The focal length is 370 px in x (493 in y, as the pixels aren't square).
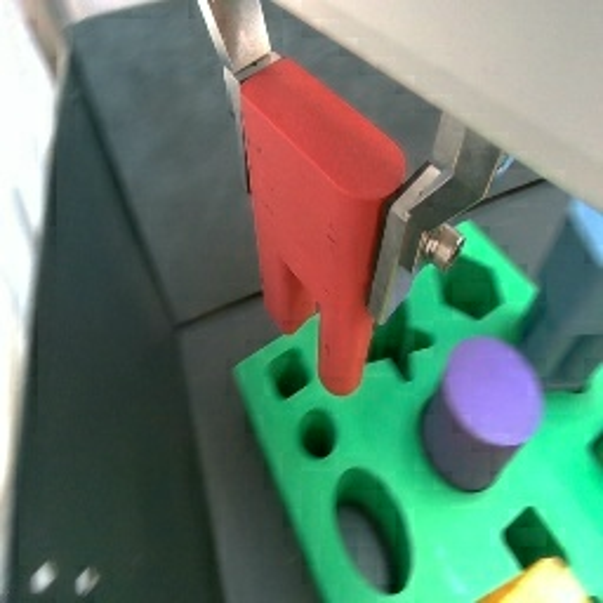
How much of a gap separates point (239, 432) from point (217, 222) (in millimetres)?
144

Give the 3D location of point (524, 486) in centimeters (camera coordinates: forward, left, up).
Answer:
(22.0, -13.8, -8.2)

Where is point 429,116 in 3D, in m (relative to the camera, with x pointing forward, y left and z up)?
(0.383, -0.142, 0.147)

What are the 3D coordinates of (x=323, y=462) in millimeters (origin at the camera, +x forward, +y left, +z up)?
(232, -19, -75)

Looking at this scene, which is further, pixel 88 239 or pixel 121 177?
pixel 121 177

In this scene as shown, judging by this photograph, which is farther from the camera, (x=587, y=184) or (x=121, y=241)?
(x=121, y=241)

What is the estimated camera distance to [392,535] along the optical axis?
0.241 m

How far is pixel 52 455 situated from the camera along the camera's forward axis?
0.152m

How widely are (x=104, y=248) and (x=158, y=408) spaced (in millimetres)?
93

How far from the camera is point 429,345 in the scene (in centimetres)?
27.8

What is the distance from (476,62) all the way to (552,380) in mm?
235

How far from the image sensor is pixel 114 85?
309 mm

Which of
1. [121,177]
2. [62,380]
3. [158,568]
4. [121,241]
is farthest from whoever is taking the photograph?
[121,177]

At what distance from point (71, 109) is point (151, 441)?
0.649 ft

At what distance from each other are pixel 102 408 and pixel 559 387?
0.283 meters

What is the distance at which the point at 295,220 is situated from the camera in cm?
13.8

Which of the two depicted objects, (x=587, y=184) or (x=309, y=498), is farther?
(x=309, y=498)

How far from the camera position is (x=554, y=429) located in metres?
0.235

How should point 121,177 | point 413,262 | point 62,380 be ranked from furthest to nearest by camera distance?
point 121,177, point 62,380, point 413,262

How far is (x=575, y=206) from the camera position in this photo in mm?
186

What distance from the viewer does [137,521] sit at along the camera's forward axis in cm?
19.3

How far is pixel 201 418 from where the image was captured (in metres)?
0.305

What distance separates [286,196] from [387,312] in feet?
0.160
